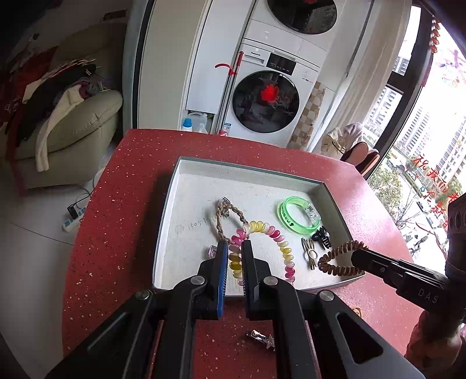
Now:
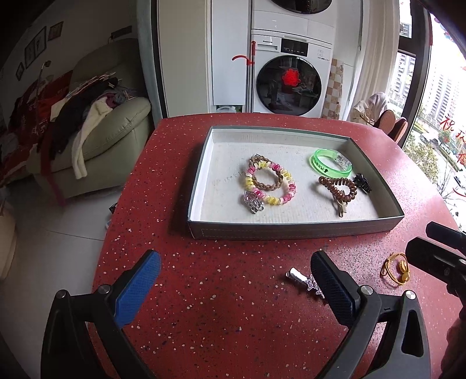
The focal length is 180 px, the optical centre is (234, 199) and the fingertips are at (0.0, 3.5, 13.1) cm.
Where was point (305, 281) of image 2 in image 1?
[264, 340]
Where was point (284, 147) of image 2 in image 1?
[254, 187]
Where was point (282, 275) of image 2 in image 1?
[243, 334]
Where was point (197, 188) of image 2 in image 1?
[161, 239]
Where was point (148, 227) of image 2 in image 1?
[109, 274]
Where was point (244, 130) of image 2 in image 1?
[214, 165]
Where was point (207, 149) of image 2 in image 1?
[173, 185]
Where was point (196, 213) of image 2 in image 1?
[159, 271]
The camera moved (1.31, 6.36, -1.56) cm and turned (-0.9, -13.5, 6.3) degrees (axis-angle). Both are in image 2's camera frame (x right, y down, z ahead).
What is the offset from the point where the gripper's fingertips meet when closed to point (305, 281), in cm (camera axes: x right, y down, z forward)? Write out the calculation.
In image 1: (264, 340)
Lens distortion: too large to triangulate
Estimated depth ~ 15.2 cm
Right of the camera ~ 6.9 cm
Down from the camera ~ 7.9 cm
Offset = (right, down, depth) - fingertips = (6.9, 7.9, 15.2) - (0.0, 3.5, 13.1) = (6.9, 4.4, 2.1) cm
Between the fingers? no
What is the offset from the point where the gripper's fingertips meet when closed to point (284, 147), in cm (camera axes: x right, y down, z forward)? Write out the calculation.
In image 1: (254, 187)
Lens distortion: too large to triangulate
Estimated depth ~ 31.8 cm
Right of the camera ~ 9.3 cm
Down from the camera ~ -9.8 cm
Offset = (right, down, depth) - fingertips = (9.3, -9.8, 31.8) - (0.0, 3.5, 13.1) = (9.3, -13.3, 18.7) cm
Between the fingers? no
